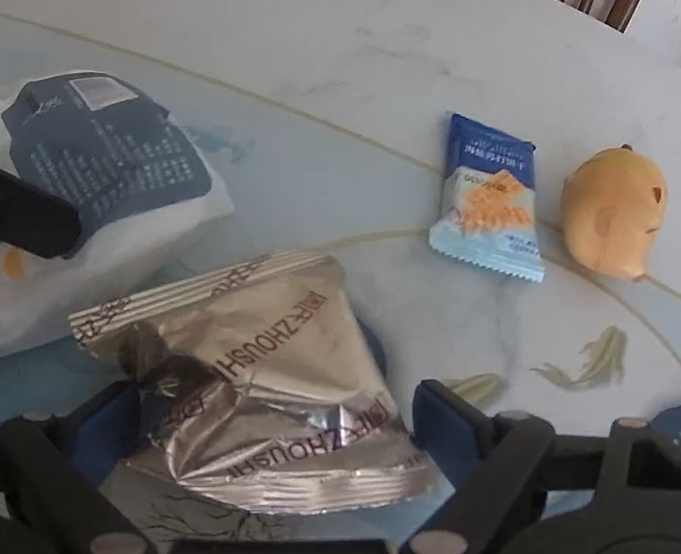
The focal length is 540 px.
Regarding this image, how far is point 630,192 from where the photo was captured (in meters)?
0.20

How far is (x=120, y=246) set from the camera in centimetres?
15.3

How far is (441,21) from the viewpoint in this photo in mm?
343

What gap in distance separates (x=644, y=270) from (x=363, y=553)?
19.4 centimetres

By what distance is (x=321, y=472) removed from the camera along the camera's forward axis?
0.388 feet

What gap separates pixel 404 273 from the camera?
0.691 feet

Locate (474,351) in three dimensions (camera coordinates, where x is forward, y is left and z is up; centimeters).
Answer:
(19.4, -4.9, -2.7)

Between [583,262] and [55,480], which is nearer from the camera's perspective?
[55,480]

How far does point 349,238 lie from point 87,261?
105 mm

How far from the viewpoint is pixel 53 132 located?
0.522ft

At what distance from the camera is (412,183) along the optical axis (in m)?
0.24

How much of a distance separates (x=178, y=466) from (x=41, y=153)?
4.39 inches

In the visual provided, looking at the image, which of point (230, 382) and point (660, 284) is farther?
point (660, 284)

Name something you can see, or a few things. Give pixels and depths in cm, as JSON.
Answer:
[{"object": "blue snack packet", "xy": [490, 197], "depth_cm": 22.5}, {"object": "silver foil packet", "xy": [263, 385], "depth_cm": 11.8}, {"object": "yellow toy", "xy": [614, 213], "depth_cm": 19.5}]

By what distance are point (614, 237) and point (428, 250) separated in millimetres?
77

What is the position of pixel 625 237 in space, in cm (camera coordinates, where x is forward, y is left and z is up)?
(19.5, -11.4, 1.5)

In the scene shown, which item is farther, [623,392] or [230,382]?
[623,392]

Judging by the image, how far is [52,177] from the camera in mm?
152
